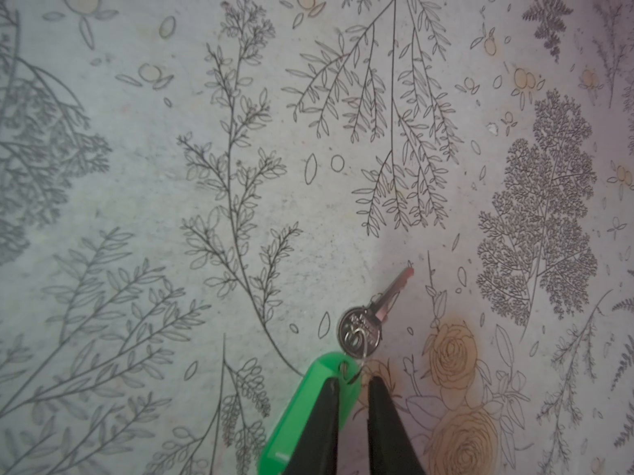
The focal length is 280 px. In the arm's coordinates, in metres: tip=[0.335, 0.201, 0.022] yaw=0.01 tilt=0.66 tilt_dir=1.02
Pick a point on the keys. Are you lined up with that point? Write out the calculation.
Keys: pixel (358, 332)
Going straight down, the gripper lands at: (343, 387)
Error right in the picture: about 0.007 m
Error up in the picture: about 0.017 m
Picture right, in the arm's axes = (cos(yaw), sin(yaw)) = (cos(0.01), sin(0.01)) = (1.000, 0.010)
Picture up, in the arm's axes = (-sin(yaw), cos(yaw)) = (-0.010, 1.000)
Move = error right * picture right + error up * picture up = 0.007 * (1.000, 0.010) + 0.017 * (-0.010, 1.000) = (0.007, 0.017) m
Goal = tip + move = (0.335, 0.201) + (0.007, 0.017) = (0.342, 0.218) m
Distance to move = sqrt(0.007^2 + 0.017^2) = 0.018 m
Lined up (within 0.02 m)? 0.018 < 0.02, so yes
